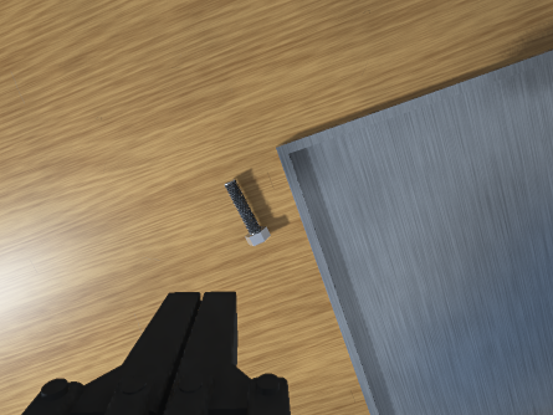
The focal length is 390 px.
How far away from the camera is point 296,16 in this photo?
8.03 inches

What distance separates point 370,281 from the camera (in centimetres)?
23.9

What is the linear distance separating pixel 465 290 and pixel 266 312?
4.91 inches

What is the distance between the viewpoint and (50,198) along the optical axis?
9.20 inches

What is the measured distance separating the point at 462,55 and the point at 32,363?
32.9 centimetres

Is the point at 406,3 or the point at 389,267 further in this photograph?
the point at 389,267

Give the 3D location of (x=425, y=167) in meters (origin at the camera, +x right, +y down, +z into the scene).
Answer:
(0.085, -0.023, 0.220)

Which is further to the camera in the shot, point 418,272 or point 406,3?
point 418,272

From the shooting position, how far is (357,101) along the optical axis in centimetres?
21.4

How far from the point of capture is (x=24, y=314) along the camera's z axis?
0.25 metres

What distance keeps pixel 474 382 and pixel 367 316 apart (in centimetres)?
8.7

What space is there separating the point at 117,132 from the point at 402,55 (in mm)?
164

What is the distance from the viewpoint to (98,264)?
0.24 meters

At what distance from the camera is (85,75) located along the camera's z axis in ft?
0.70

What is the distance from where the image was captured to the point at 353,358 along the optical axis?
0.800ft

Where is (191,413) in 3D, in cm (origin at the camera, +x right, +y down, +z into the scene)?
(-1.5, 3.6, 6.9)
